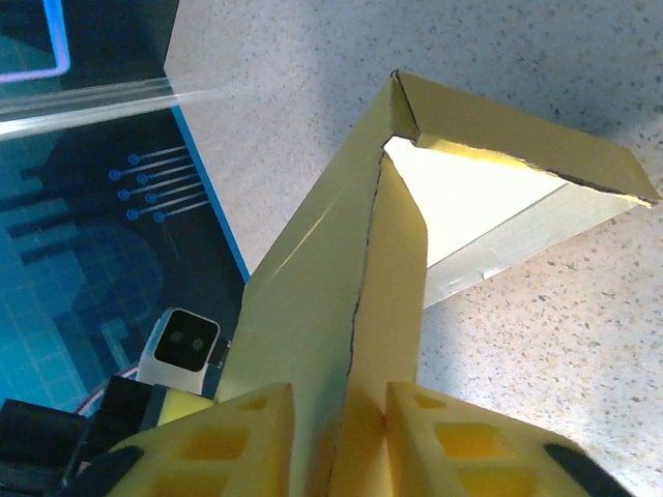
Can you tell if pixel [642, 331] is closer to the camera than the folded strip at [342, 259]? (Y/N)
N
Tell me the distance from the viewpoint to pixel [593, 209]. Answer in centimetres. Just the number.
20.3
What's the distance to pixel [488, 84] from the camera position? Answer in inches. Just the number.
9.3
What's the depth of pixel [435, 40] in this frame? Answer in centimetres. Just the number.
25.3
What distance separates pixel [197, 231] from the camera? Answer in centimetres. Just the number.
74.9
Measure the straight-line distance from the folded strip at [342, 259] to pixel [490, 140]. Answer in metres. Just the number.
0.060
